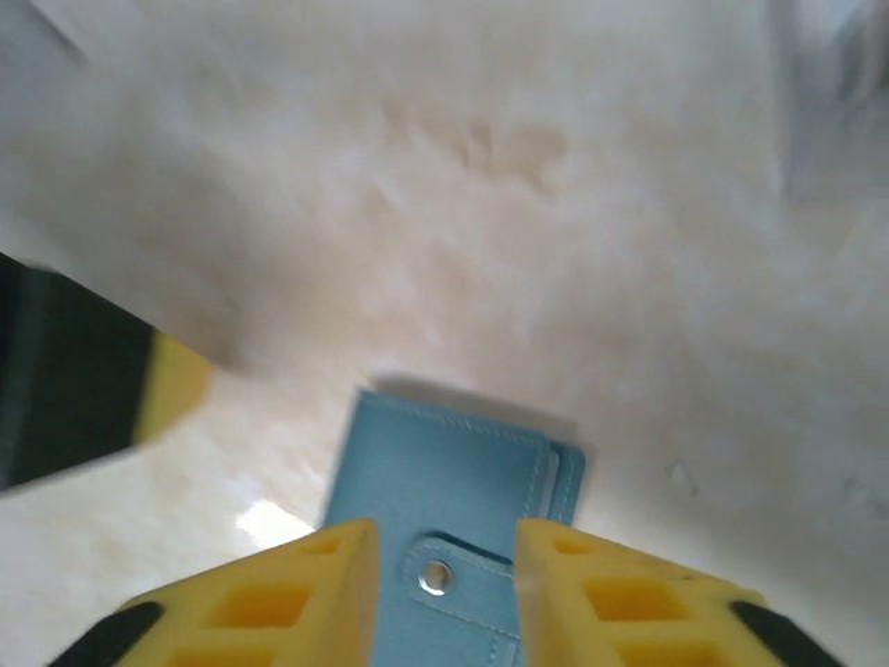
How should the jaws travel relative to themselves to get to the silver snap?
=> 0.003 meters to the left, 0.071 meters down and 0.055 meters forward
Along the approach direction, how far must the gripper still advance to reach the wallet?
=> 0.073 meters
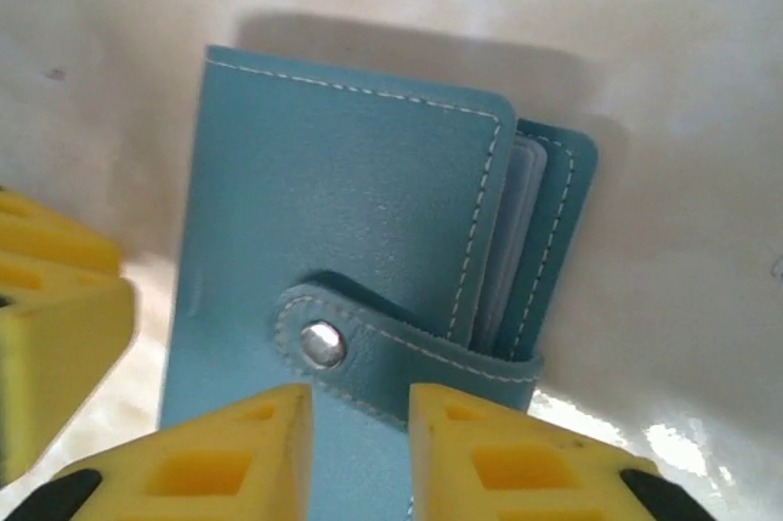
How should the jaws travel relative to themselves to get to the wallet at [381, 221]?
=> 0.004 meters to the right, 0.024 meters up and 0.022 meters forward
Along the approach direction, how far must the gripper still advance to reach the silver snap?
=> 0.017 meters
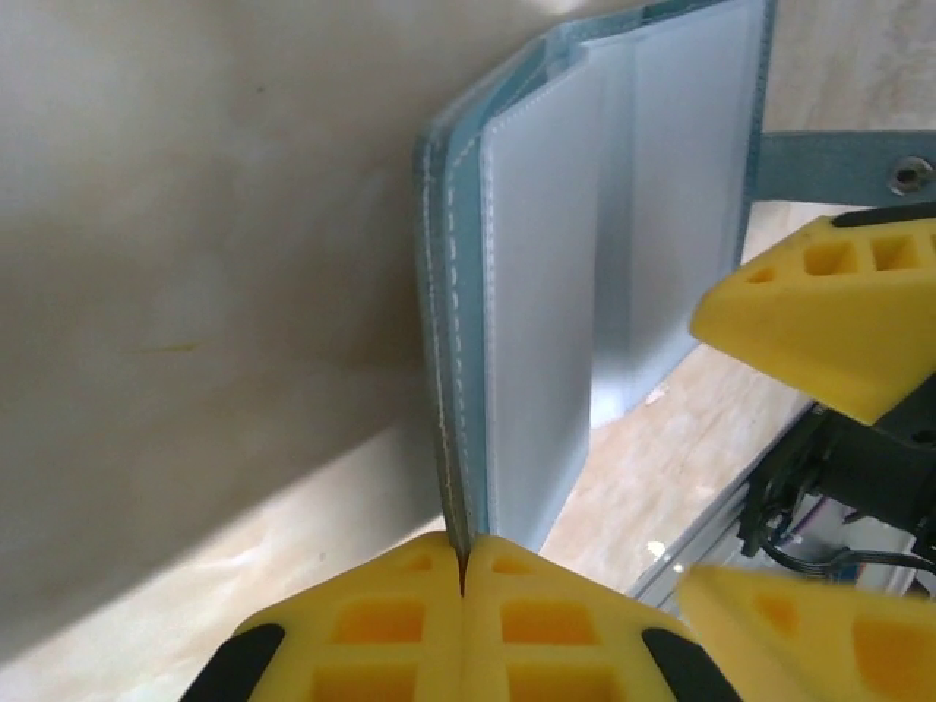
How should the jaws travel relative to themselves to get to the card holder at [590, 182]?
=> 0.024 meters to the right, 0.054 meters up and 0.044 meters forward
